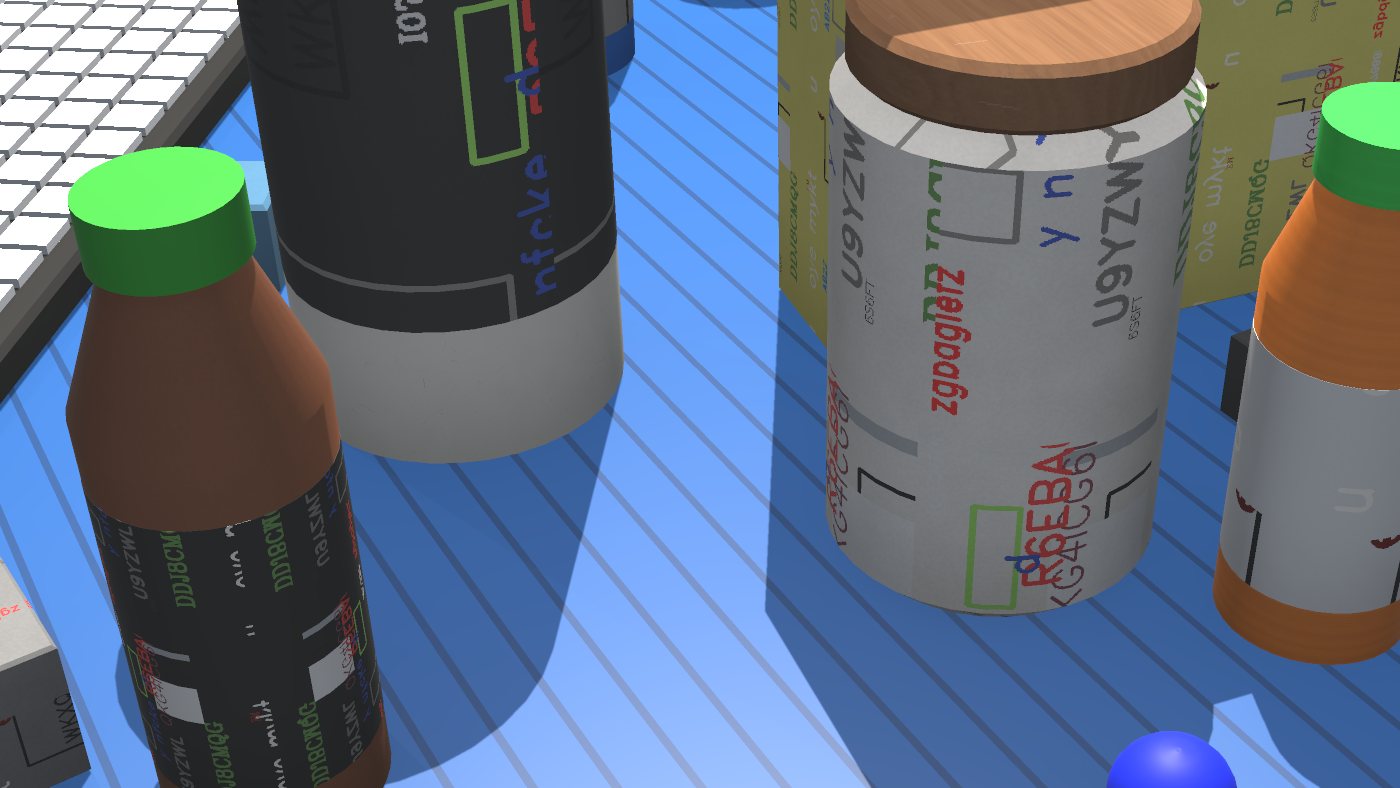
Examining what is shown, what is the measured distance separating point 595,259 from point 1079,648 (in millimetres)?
156

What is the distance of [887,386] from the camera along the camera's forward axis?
0.42 m

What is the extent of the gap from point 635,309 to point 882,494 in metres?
0.15

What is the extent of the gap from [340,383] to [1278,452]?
9.16 inches

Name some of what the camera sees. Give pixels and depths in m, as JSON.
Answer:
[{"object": "jar", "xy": [1005, 290], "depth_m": 0.397}]

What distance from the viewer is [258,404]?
1.142ft

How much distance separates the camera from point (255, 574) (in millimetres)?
361

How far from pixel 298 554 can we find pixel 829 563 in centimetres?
15.0

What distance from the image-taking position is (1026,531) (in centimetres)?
43.2

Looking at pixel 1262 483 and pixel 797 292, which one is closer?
pixel 1262 483

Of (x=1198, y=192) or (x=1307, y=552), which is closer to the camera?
(x=1307, y=552)

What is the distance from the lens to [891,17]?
0.39 meters

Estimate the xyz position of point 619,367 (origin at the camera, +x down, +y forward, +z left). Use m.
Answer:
(-0.007, 0.536, 0.022)

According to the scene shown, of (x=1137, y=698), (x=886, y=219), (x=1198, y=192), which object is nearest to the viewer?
(x=886, y=219)

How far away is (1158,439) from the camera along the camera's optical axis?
443mm

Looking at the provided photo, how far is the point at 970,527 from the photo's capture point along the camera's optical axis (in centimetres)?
43.3

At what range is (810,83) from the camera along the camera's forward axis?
1.687ft

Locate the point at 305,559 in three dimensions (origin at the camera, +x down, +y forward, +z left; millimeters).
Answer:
(31, 367, 73)
